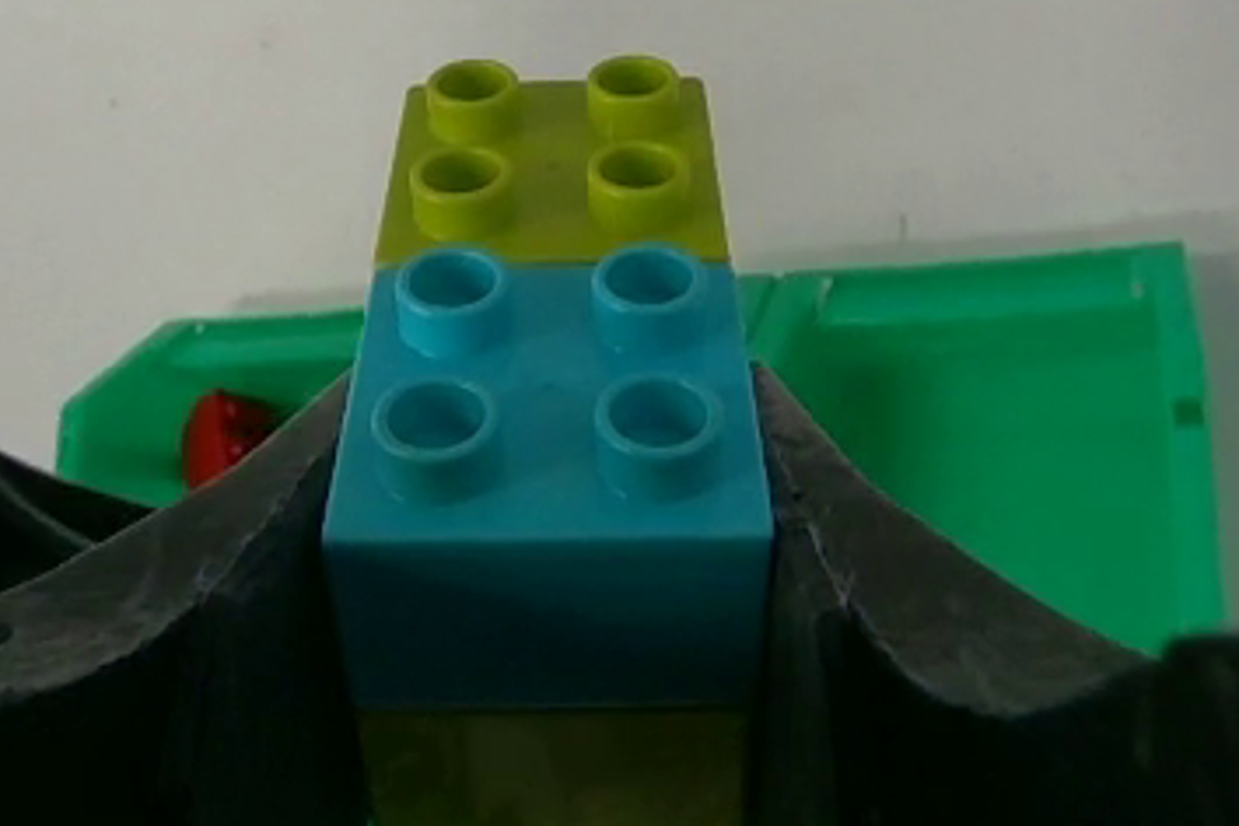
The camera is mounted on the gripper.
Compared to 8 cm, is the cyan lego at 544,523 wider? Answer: No
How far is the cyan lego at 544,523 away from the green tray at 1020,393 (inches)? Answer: 13.9 in
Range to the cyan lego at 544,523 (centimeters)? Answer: 9.7 cm
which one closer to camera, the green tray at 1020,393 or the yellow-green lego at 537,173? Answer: The yellow-green lego
